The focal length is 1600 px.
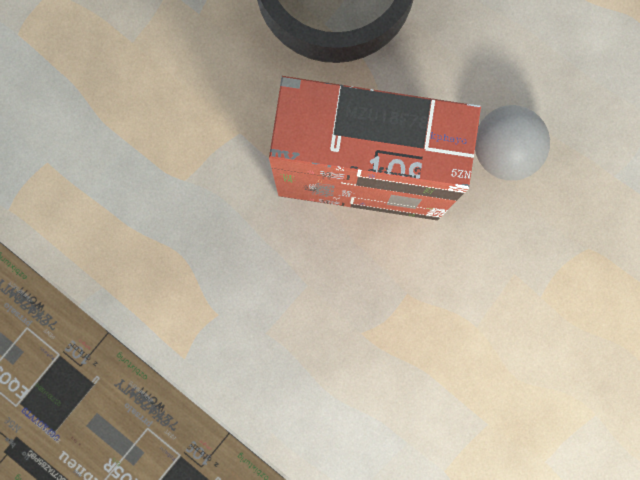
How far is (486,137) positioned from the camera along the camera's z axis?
2.929ft

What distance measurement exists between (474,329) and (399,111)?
0.222 meters

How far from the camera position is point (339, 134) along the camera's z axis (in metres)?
0.735

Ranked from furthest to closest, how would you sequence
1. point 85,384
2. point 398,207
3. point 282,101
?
1. point 85,384
2. point 398,207
3. point 282,101

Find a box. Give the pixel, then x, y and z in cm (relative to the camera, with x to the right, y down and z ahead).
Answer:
(371, 148), at (2.4, -4.2, 73.5)

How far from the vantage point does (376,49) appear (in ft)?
3.032

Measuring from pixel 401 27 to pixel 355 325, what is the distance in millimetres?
176

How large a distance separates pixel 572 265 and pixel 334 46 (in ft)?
0.618

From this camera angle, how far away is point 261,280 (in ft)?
3.027

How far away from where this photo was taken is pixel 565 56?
0.932 m

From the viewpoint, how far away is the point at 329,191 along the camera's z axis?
85.0 centimetres

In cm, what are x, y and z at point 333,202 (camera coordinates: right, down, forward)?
(0.8, -2.1, 91.0)

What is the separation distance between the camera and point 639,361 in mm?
920

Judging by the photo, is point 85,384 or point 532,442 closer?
point 532,442

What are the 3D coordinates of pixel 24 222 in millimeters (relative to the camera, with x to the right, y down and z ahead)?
(-171, -10, 925)

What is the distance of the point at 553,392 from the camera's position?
3.015ft

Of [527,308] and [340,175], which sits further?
[527,308]

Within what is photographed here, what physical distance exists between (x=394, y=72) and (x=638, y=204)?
0.528 feet
